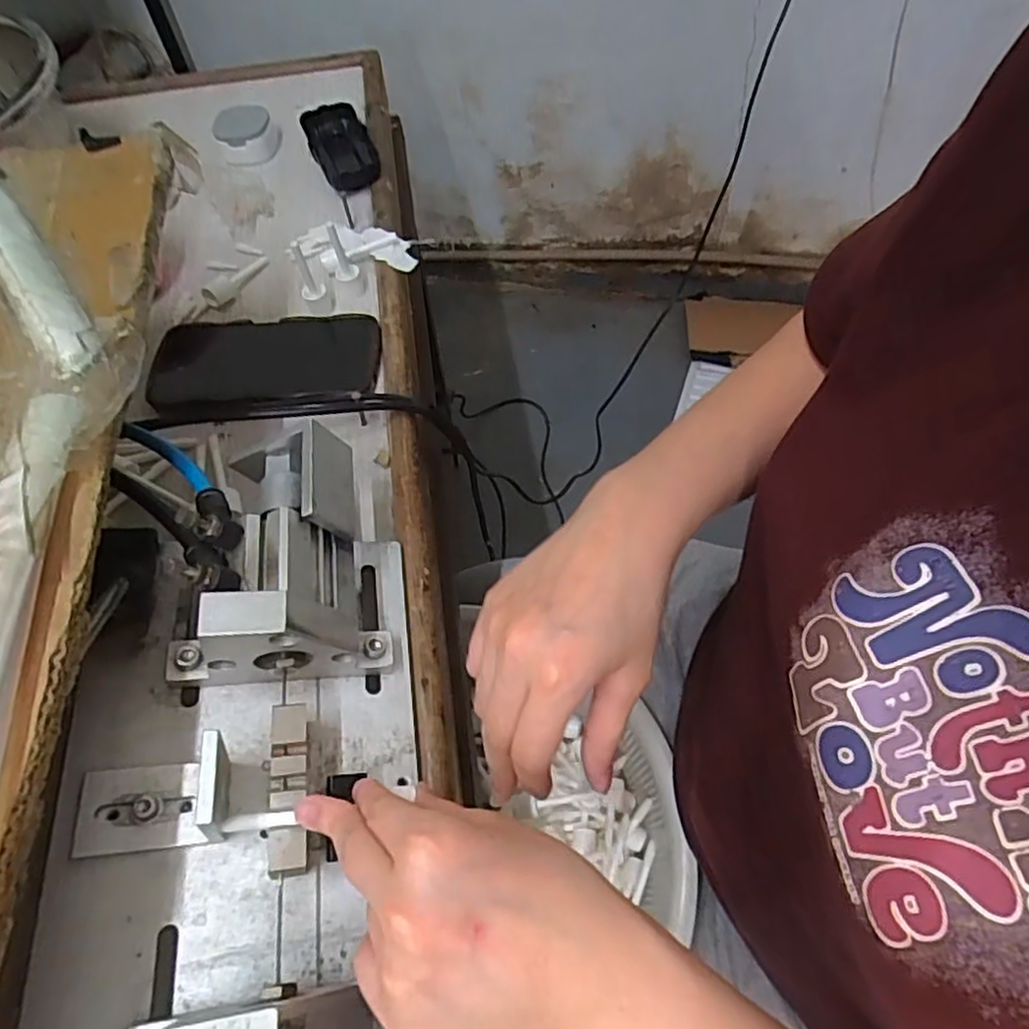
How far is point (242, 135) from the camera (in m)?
0.640
